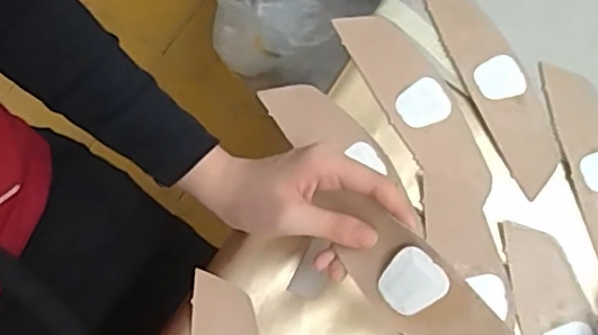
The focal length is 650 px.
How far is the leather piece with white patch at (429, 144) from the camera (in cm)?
48.4
